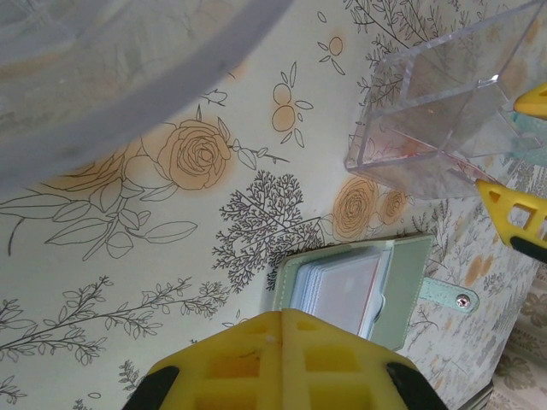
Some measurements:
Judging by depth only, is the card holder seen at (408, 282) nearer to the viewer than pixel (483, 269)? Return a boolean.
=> True
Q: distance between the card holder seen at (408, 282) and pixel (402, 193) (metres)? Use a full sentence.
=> The direct distance between the card holder seen at (408, 282) and pixel (402, 193) works out to 0.075 m.
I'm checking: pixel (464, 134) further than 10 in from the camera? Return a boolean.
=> False
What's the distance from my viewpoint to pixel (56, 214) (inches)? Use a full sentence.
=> Pixel (56, 214) is at a depth of 4.0 in.
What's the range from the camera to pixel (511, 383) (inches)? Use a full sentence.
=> Seen from the camera, pixel (511, 383) lies at a depth of 26.4 in.
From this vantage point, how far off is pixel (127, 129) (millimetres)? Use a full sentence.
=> Pixel (127, 129) appears at a camera distance of 107 mm.
